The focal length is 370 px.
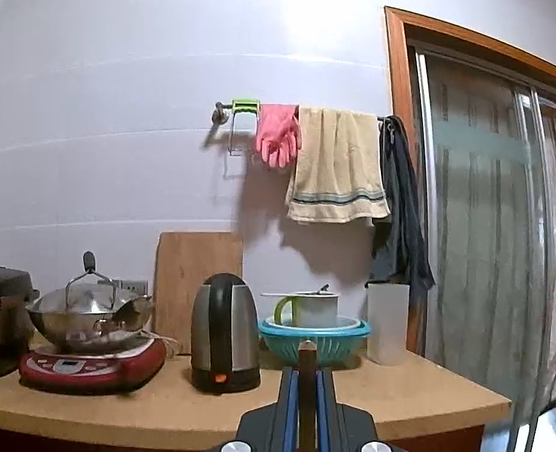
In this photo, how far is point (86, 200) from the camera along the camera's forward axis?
1.09m

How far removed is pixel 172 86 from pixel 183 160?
0.28 m

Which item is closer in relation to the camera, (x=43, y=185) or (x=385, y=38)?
(x=43, y=185)

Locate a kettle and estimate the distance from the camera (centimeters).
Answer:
(224,338), 67.4 centimeters

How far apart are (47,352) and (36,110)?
912 millimetres

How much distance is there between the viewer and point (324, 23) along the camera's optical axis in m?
1.25

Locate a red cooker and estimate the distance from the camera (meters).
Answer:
(93, 374), 0.607 meters

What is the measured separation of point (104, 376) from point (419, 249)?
0.92 meters

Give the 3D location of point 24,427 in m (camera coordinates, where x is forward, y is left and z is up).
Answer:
(0.462, 0.456, -0.321)

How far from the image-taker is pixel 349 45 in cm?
124.8

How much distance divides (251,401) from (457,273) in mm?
1197

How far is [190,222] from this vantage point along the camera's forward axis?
1114 millimetres

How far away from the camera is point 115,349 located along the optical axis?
2.365 feet

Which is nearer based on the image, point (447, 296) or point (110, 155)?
point (110, 155)

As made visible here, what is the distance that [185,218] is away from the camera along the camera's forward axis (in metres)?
1.11

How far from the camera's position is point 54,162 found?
3.586 ft

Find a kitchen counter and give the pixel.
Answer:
(367, 405)

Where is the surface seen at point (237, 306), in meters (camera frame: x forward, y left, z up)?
(0.707, 0.079, -0.155)

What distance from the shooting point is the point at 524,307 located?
1425 mm

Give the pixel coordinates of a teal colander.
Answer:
(319, 337)

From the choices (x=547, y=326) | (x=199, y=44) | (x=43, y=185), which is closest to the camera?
(x=43, y=185)
